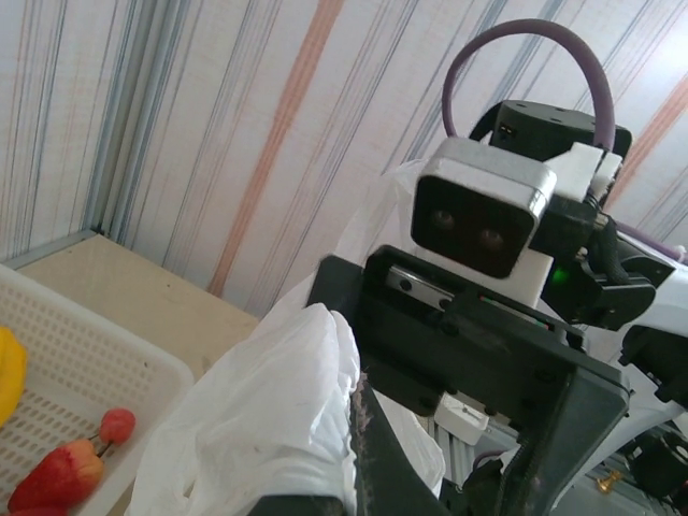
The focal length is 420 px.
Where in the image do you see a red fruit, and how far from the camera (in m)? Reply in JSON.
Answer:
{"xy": [59, 481], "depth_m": 0.379}

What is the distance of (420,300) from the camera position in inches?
7.40

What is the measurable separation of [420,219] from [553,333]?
0.073 metres

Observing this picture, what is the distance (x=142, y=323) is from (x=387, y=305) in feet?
1.887

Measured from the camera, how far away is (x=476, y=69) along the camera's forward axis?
636mm

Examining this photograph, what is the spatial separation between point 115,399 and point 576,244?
1.694 ft

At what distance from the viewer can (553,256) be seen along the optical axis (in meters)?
0.151

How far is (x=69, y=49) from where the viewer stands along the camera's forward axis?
22.79 inches

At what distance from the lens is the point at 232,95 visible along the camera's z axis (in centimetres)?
71.3

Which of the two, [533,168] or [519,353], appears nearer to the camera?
[533,168]

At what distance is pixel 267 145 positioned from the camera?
73.3 cm

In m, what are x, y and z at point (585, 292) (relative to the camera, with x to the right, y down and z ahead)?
(0.144, 0.022, 0.243)

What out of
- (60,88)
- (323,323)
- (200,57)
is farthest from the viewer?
(200,57)

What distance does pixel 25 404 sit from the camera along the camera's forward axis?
0.462 m

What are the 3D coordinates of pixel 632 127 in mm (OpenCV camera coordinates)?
(441, -192, 624)

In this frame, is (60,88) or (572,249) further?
(60,88)

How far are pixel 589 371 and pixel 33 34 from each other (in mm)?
683

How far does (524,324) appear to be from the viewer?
0.169m
